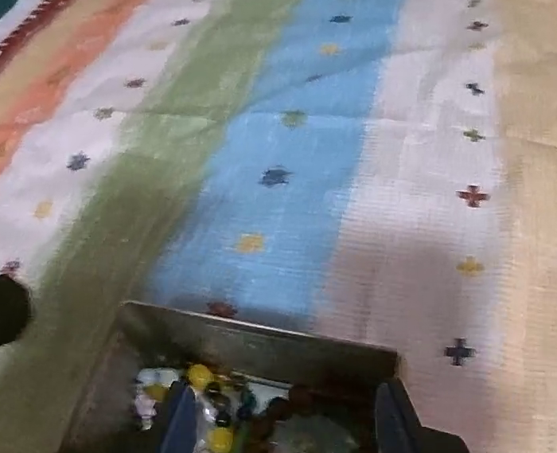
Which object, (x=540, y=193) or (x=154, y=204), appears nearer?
(x=540, y=193)

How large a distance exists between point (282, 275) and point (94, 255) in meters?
0.142

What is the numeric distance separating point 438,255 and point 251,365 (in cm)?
13.3

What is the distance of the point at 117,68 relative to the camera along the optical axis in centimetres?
50.5

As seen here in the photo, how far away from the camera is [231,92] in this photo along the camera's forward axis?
0.435 metres

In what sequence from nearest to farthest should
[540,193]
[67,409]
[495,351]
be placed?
[495,351] → [67,409] → [540,193]

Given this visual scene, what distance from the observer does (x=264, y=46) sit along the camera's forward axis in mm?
474

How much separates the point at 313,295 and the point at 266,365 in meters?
0.062

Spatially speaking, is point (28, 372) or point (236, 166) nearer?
point (28, 372)

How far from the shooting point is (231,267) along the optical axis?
31.7 cm

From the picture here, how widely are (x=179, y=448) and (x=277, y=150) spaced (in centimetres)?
30.0

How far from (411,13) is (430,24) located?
3.0 cm

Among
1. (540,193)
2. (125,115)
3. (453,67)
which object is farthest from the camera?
(125,115)

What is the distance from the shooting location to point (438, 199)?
0.317 metres

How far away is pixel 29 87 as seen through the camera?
532 mm

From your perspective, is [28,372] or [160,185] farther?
[160,185]

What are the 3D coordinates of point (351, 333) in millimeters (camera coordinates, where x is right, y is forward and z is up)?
(41, 272, -60)

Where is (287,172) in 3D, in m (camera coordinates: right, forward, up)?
(0.007, 0.359, 0.040)

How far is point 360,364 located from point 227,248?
0.472 feet

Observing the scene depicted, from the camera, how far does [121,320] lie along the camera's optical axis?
23.4 cm

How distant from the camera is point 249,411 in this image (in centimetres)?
25.1

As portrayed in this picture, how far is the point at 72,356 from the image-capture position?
11.40 inches

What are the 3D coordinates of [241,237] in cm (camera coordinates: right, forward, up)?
(-2.5, 33.0, -0.7)
